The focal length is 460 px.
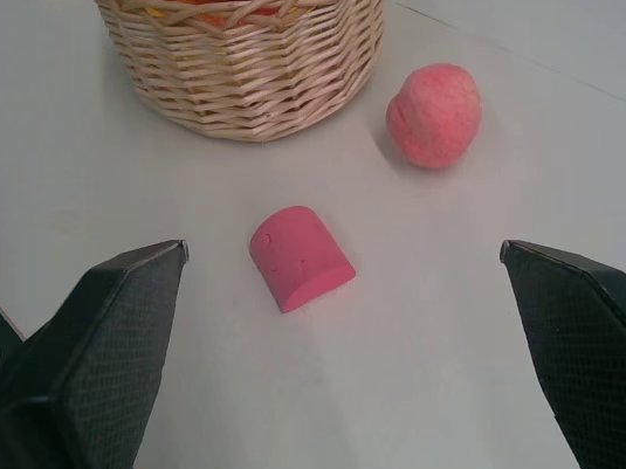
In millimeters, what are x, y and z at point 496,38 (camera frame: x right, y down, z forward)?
(160, -172, 397)

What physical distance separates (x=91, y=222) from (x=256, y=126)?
0.123m

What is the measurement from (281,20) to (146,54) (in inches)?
3.35

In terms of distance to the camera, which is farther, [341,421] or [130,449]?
[341,421]

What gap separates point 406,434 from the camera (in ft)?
0.743

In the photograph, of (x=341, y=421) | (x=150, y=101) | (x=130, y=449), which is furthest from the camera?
(x=150, y=101)

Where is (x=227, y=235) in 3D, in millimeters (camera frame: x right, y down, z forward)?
(-54, 0, 291)

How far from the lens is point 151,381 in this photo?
8.2cm

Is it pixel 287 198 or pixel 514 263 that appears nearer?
pixel 514 263

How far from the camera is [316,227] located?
0.265m

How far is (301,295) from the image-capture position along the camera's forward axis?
253mm

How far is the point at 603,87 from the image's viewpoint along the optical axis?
0.364 m

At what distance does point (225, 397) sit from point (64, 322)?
19.0 centimetres

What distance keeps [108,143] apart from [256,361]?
0.656 ft

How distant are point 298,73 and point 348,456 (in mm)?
213

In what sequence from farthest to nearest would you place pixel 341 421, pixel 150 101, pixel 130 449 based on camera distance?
pixel 150 101, pixel 341 421, pixel 130 449

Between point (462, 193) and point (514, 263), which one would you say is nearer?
point (514, 263)

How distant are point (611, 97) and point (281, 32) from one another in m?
0.271

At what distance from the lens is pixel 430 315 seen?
25.9 centimetres

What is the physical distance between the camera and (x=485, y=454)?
218mm

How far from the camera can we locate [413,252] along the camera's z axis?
11.06 inches

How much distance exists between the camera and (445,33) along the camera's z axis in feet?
1.310

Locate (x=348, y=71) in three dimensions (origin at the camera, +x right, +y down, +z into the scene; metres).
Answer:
(0.023, -0.108, 0.305)
